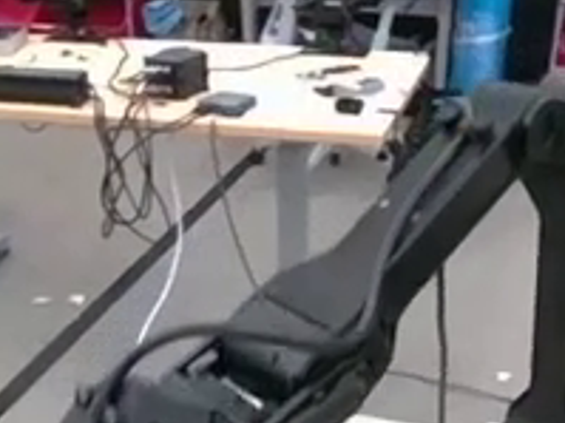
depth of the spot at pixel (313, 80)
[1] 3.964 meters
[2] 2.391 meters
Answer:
[2] 2.391 meters
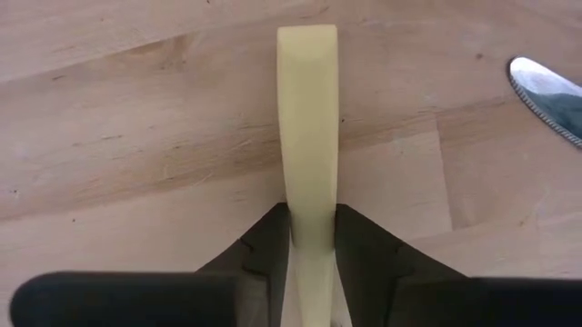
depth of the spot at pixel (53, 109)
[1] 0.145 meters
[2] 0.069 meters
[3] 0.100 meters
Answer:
[3] 0.100 meters
